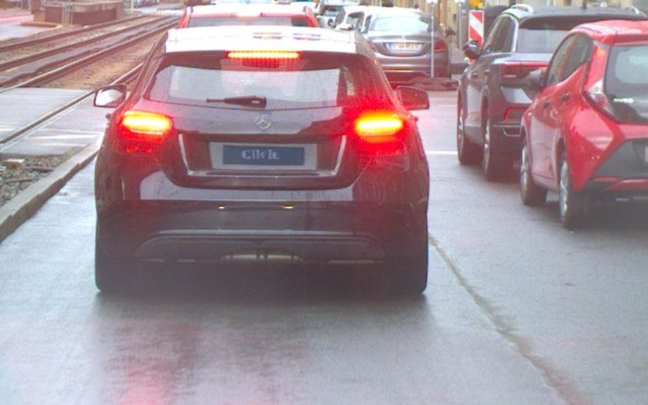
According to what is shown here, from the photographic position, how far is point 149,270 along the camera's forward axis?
14.8m

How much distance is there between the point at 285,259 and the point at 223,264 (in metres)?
0.34

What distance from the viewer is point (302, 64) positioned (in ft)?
48.0

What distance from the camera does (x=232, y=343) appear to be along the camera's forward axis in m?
12.8

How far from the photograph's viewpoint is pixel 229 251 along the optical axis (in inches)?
571

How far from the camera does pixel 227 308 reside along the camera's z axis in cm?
1447

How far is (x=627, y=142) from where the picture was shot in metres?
19.8

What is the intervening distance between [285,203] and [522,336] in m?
1.78

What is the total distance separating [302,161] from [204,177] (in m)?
0.51

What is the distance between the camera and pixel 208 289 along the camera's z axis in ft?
49.5

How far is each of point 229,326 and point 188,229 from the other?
31.3 inches

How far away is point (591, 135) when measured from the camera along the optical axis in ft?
65.7

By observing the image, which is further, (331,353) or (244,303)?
(244,303)

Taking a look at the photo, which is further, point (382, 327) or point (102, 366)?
point (382, 327)

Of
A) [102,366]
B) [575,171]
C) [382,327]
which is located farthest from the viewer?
[575,171]

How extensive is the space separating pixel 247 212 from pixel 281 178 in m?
0.25

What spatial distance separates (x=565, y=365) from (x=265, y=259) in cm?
270

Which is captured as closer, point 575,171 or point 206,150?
point 206,150

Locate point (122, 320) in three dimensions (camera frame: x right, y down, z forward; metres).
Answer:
(-1.00, 0.58, 14.24)

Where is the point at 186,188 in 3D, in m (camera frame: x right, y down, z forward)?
(-0.70, -0.07, 14.52)

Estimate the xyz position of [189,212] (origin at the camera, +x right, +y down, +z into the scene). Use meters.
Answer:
(-0.68, 0.05, 14.59)

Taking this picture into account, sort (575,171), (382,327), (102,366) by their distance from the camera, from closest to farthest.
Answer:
1. (102,366)
2. (382,327)
3. (575,171)

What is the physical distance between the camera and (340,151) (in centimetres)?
1455
